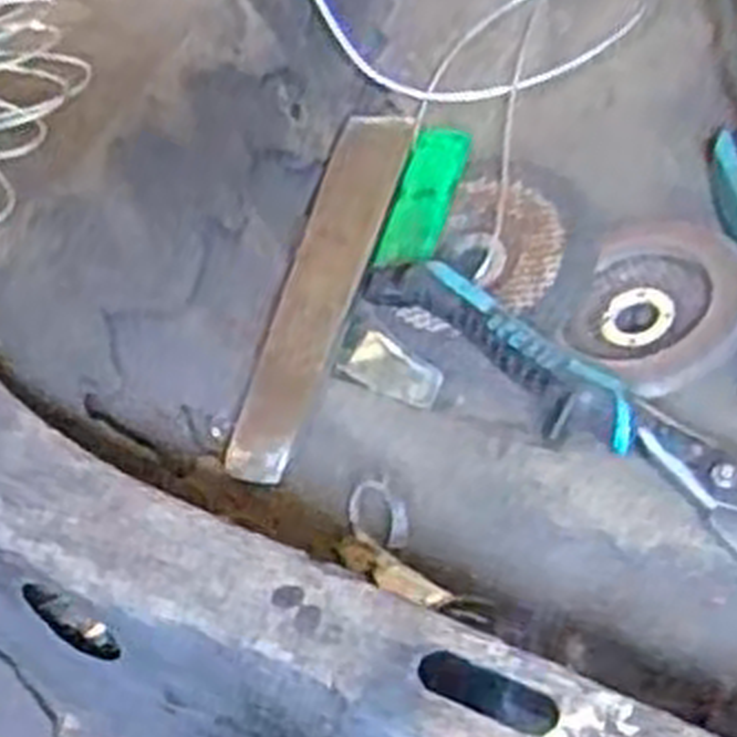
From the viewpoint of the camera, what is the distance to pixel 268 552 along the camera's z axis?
15.00 inches

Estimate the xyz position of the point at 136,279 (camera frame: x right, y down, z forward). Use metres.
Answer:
(-0.087, -0.033, 0.480)

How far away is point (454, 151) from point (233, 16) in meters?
0.106

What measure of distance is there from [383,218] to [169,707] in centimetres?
21.7

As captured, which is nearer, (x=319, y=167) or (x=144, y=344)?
(x=144, y=344)

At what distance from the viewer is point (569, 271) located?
510 millimetres

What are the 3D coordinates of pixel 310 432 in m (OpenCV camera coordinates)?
(-0.022, 0.024, 0.475)

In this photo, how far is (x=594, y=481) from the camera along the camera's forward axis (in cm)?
44.7

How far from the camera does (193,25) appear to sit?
0.527m

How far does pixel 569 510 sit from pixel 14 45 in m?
0.270

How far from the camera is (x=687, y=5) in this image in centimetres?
55.5

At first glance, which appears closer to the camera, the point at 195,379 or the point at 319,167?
the point at 195,379

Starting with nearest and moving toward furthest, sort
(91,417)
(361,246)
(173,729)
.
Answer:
(173,729)
(91,417)
(361,246)

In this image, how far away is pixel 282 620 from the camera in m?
0.365

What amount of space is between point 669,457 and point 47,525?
0.678 ft

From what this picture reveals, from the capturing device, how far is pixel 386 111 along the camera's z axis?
563 mm

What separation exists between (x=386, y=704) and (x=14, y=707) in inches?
5.79

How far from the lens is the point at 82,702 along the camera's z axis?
1.397ft

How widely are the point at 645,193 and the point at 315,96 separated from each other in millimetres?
144

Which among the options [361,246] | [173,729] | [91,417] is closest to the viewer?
[173,729]

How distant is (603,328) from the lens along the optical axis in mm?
494

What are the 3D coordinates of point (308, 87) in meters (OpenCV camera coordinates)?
(-0.026, -0.118, 0.554)
